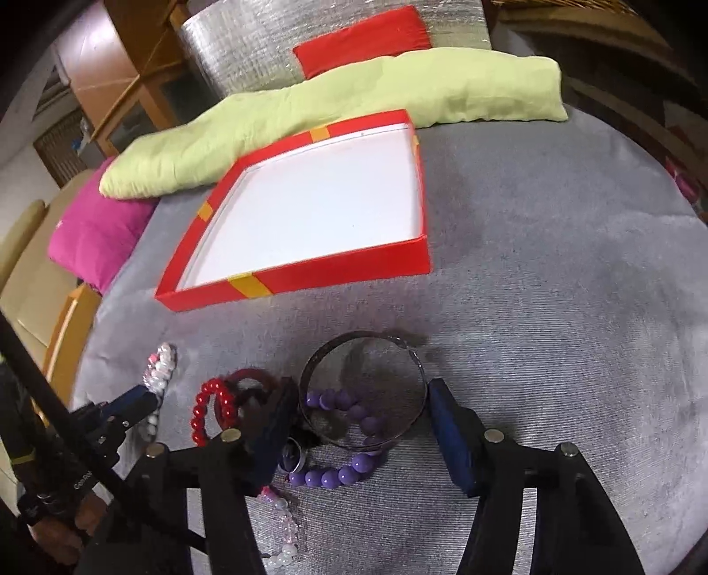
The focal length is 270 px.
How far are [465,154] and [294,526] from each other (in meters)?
0.34

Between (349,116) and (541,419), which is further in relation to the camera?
(349,116)

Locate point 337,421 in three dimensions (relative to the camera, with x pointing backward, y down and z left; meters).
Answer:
(-0.132, 0.057, 0.011)

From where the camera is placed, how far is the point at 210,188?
0.40m

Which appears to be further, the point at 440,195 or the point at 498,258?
the point at 440,195

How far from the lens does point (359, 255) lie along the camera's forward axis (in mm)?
156

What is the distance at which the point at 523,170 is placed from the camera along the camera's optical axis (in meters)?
0.20

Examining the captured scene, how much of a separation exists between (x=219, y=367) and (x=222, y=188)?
275mm

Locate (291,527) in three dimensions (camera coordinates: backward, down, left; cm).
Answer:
(-10.5, 11.3, 3.5)

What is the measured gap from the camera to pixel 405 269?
164 mm

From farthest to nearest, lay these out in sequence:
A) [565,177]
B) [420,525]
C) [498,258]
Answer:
[565,177]
[498,258]
[420,525]

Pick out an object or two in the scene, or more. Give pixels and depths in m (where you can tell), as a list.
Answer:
- grey cloth (531,265): 0.147 m
- red bead bracelet (212,406)
- red box (309,274): 0.175 m
- silver bangle (363,354)
- purple bead bracelet (345,473)

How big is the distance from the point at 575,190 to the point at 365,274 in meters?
0.21

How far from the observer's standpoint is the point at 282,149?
33.8cm

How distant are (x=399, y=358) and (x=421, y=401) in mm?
27

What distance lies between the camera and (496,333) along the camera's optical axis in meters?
0.13

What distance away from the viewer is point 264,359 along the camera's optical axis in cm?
16.8

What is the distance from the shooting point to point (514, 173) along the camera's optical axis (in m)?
0.20
